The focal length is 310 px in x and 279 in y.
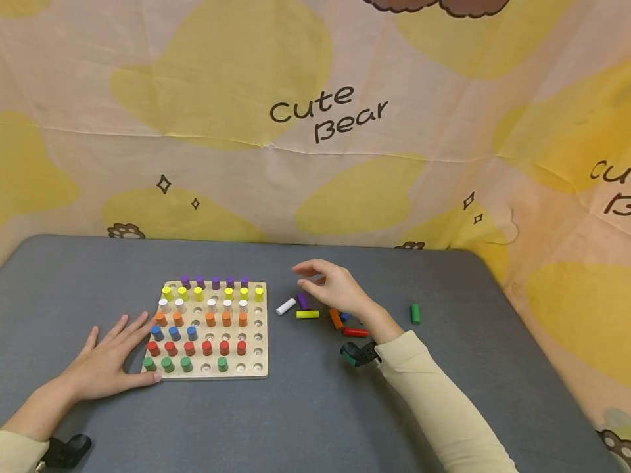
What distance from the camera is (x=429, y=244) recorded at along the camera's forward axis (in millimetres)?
770

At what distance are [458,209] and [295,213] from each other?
36.2 centimetres

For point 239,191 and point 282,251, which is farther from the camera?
point 282,251

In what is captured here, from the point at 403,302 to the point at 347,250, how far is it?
0.174 meters

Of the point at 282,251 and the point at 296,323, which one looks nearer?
the point at 296,323

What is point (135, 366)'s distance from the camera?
17.76 inches

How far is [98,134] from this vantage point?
1.467 ft

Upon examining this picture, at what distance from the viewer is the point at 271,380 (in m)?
0.479

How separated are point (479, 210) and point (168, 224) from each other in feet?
2.218

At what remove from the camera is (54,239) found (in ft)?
1.989

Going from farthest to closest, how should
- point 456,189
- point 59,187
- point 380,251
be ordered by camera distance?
point 380,251 → point 456,189 → point 59,187

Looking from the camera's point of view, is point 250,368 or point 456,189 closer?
point 250,368

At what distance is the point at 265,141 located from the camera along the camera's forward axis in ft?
1.623

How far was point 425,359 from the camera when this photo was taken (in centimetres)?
41.7

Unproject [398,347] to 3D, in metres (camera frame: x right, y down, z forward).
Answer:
(0.108, 0.163, 0.425)

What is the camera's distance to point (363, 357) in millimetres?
454

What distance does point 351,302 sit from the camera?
468 millimetres

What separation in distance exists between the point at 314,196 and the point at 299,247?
17.3 cm

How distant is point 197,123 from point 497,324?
68.2 centimetres

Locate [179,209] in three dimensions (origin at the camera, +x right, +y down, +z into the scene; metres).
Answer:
(-0.270, -0.059, 0.589)

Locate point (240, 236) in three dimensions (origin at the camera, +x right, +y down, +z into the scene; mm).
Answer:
(-163, -1, 659)

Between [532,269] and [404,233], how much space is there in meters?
0.237

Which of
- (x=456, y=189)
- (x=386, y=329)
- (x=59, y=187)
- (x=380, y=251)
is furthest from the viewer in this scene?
(x=380, y=251)
